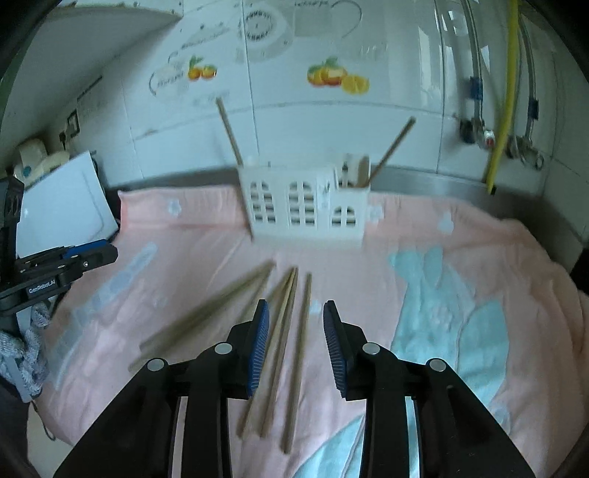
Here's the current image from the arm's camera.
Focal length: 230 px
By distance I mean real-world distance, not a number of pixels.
how far point column 351, row 423 from point column 243, row 307
Answer: Roughly 19.3 centimeters in a straight line.
Does point column 334, row 111 sit beyond the 79 centimeters mark from the camera?
Answer: No
Let me know the depth of point column 351, row 423.
Answer: The depth is 16.1 centimeters.
Out of point column 301, row 419 and point column 243, row 307, which one is the farther away?
Answer: Point column 243, row 307.
How far off is point column 200, row 208 from whoever took this picture?
Answer: It's about 43.4 centimeters away.
